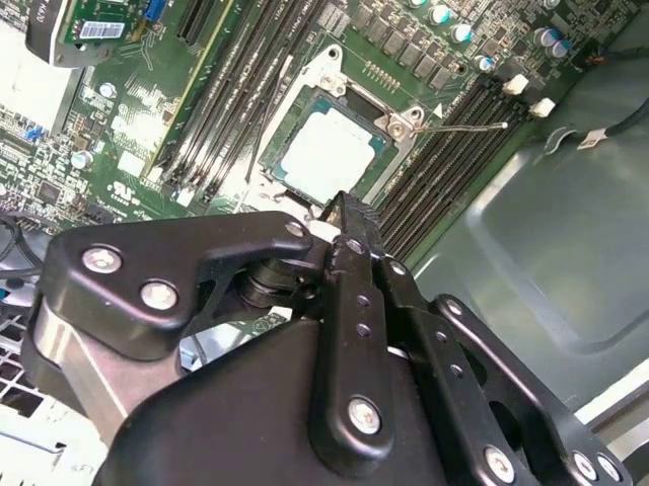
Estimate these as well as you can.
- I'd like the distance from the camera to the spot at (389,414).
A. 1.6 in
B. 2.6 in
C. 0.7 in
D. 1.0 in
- B. 2.6 in
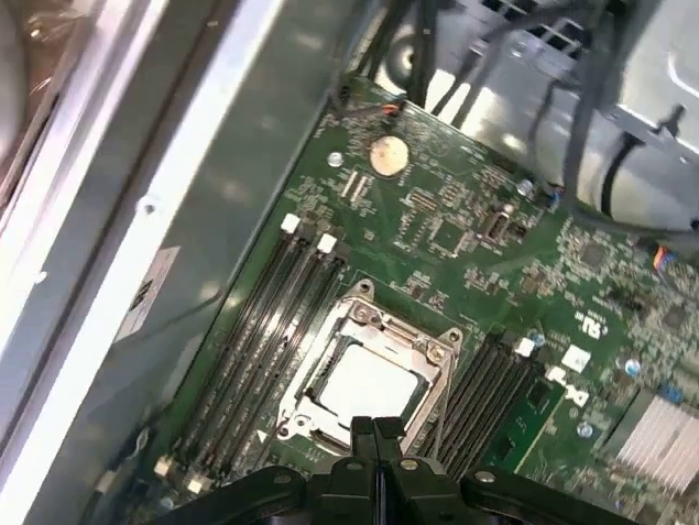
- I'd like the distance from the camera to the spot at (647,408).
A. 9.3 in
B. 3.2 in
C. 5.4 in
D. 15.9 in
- A. 9.3 in
